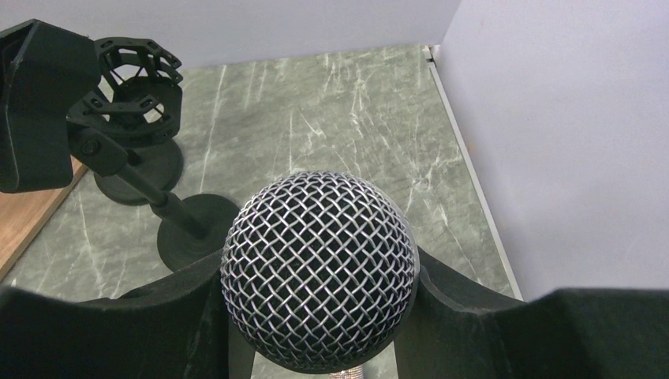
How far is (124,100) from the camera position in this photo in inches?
13.15

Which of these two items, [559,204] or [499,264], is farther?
[499,264]

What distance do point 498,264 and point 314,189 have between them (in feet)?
1.487

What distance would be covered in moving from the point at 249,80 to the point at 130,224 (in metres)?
0.265

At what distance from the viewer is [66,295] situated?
39.9cm

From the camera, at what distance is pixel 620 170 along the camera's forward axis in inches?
12.71

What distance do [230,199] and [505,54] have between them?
1.344 feet

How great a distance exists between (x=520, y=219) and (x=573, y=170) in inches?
4.64

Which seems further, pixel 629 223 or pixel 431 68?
pixel 431 68

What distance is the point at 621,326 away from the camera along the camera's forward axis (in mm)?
31

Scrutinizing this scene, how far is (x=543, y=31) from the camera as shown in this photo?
1.244 ft

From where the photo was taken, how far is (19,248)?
0.402 metres

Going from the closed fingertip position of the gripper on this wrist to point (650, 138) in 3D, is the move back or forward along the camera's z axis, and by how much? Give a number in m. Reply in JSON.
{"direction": "forward", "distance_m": 0.143}

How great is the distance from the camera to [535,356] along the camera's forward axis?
4.1 cm

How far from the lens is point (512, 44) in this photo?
43.1cm

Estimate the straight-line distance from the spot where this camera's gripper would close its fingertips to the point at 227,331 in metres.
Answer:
0.064

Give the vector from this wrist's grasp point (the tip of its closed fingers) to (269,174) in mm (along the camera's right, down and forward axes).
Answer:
(-93, -38, 327)

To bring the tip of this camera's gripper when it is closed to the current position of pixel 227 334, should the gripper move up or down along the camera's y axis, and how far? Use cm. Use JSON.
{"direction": "down", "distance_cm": 2.2}

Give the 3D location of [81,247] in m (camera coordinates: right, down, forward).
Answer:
(-0.321, 0.074, 0.419)

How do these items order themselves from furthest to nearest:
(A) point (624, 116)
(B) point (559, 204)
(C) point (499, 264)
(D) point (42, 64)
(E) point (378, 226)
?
1. (C) point (499, 264)
2. (B) point (559, 204)
3. (A) point (624, 116)
4. (D) point (42, 64)
5. (E) point (378, 226)

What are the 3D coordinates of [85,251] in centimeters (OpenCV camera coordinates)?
(-31.5, 7.8, 41.8)

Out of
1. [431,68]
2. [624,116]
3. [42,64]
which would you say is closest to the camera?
[42,64]

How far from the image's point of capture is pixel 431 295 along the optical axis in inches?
2.96

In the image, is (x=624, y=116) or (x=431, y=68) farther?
(x=431, y=68)

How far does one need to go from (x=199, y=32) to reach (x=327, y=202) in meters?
0.490

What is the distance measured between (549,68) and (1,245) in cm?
66.5

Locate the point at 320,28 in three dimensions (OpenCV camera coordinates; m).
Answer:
(-0.030, -0.240, 0.514)
